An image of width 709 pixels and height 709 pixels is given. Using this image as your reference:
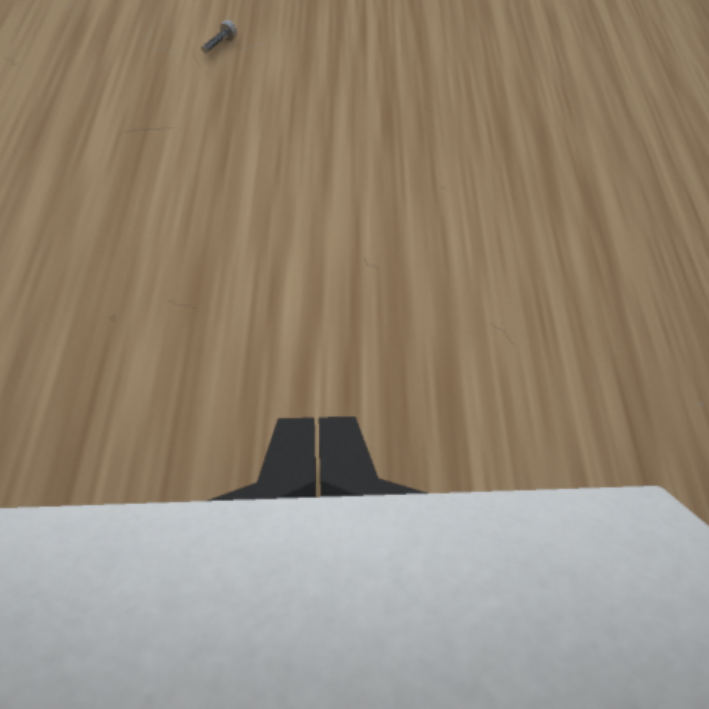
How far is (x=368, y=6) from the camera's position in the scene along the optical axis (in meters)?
0.224

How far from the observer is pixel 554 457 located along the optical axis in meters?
0.146

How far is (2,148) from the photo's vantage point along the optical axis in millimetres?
156

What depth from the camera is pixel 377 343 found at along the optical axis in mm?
151

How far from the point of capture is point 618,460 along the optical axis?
0.488 ft

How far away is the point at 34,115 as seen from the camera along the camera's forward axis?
16.4 centimetres

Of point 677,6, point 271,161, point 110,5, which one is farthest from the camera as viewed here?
point 677,6

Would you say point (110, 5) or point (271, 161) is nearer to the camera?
point (271, 161)

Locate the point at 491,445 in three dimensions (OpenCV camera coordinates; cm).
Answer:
(4.1, 2.7, 14.3)

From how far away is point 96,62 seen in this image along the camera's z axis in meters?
0.179

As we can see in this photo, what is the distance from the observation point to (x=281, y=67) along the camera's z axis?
0.196 m

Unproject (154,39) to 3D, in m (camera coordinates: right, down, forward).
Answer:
(-0.085, -0.134, 0.190)

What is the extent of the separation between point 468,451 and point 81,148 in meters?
0.168

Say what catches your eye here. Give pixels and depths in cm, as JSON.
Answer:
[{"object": "bolt", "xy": [222, 36], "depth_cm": 19.1}]

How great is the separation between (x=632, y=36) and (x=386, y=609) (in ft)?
1.056

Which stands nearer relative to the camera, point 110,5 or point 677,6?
point 110,5

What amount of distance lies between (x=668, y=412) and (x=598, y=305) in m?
0.042

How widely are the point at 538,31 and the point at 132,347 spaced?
0.249 m
